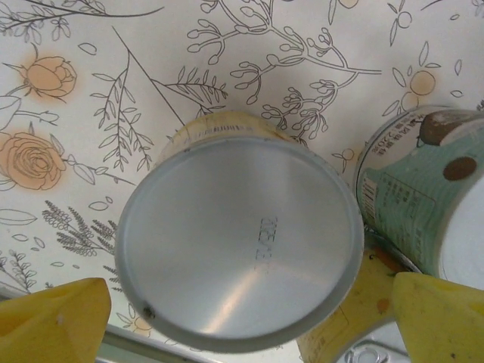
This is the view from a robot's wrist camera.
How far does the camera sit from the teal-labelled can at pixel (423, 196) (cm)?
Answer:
10.7
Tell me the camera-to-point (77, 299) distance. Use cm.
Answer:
7.9
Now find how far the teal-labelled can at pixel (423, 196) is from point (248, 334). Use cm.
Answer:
8.0
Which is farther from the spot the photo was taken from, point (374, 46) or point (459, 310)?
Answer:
point (374, 46)
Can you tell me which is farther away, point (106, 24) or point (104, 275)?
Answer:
point (104, 275)
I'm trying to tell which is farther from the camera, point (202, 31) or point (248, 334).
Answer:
point (202, 31)
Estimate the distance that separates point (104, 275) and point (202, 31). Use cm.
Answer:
13.0
